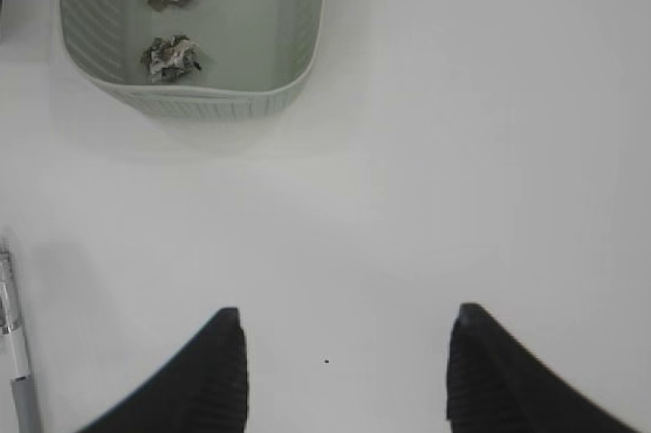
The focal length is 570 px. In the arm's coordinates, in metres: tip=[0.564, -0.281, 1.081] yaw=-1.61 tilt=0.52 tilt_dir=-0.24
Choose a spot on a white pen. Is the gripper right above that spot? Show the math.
White pen: at (9, 330)
Spot straight below the gripper: (293, 270)
Error right in the picture ≈ -0.187 m
Error up in the picture ≈ -0.035 m
Picture right, in the arm's axes = (cos(yaw), sin(yaw)) = (cos(-1.61), sin(-1.61)) = (-0.039, -0.999)
Picture up, in the arm's axes = (-sin(yaw), cos(yaw)) = (0.999, -0.039)
Move = error right * picture right + error up * picture up = -0.187 * (-0.039, -0.999) + (-0.035) * (0.999, -0.039) = (-0.028, 0.188) m
Target = tip + move = (0.564, -0.281) + (-0.028, 0.188) = (0.536, -0.093) m
Length of the move = sqrt((-0.028)^2 + 0.188^2) = 0.190 m
Lined up (within 0.02 m)? 0.190 >= 0.02, so no
